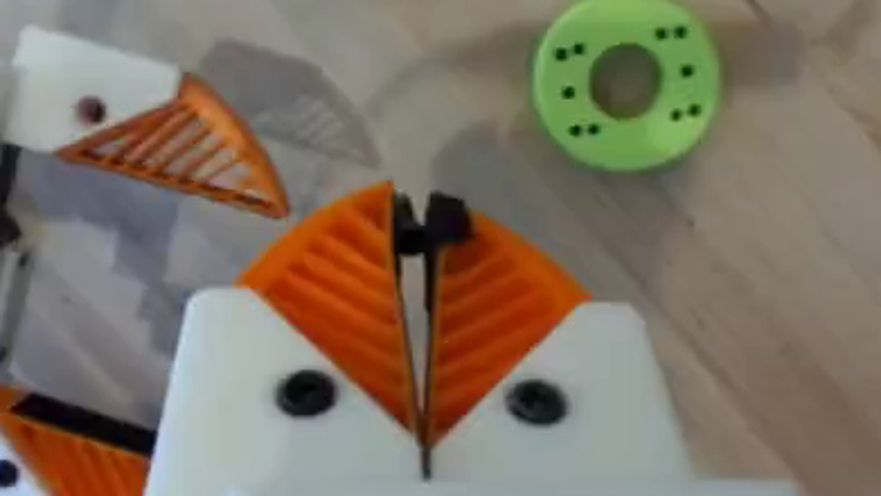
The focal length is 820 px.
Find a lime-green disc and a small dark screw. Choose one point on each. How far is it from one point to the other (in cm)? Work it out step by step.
Lime-green disc: pixel (616, 19), depth ≈ 39.5 cm
Small dark screw: pixel (307, 393), depth ≈ 13.7 cm
Offset across the image ≈ 16.2 cm
Depth offset = 39.5 - 13.7 = 25.8 cm
Distance = √(offset across the image² + depth offset²) = √(16.2² + 25.8²) = 30.5 cm
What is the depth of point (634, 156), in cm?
40.4
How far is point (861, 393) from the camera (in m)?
0.429
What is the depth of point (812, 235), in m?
0.419
